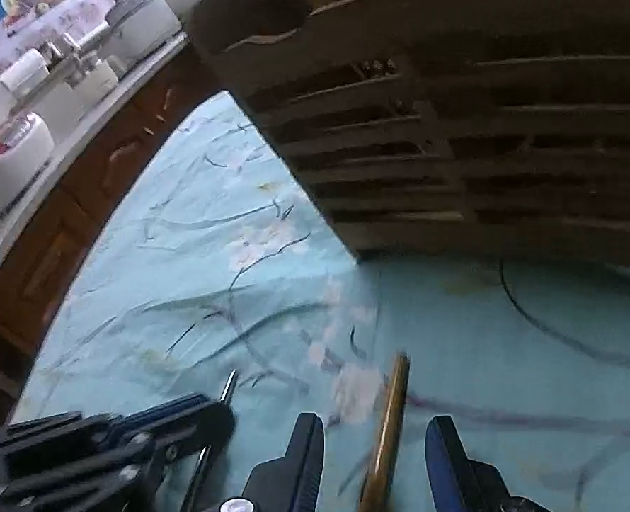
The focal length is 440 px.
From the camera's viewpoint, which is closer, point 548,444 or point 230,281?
point 548,444

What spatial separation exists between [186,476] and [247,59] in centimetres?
16.4

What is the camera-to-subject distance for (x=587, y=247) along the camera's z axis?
4.85 inches

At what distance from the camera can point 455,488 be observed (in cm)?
7.9

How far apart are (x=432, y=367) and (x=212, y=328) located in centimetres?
12.2

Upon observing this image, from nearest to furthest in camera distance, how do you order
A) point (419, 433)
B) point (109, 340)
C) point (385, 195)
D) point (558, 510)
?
1. point (558, 510)
2. point (419, 433)
3. point (385, 195)
4. point (109, 340)

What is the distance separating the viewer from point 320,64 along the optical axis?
120 millimetres

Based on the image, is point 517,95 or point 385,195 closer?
point 517,95

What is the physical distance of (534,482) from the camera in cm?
10.0

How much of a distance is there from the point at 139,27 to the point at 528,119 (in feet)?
5.907

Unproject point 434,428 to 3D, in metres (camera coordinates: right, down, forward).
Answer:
(0.031, 0.045, 0.105)

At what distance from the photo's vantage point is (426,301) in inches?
6.35

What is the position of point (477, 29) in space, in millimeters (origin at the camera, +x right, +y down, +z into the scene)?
(36, -55, 88)

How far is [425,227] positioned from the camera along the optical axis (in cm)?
15.8

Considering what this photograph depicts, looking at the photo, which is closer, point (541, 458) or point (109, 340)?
point (541, 458)

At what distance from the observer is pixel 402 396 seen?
140 millimetres

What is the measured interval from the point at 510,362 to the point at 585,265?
0.046 meters

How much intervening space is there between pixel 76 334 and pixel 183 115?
108.2cm

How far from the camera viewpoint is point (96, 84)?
132.5cm

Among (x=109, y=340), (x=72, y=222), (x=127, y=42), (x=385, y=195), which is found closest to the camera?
(x=385, y=195)

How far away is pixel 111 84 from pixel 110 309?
4.504ft

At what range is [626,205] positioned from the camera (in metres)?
0.103

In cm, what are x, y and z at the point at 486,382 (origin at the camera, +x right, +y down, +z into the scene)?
(5.5, 4.0, 12.9)
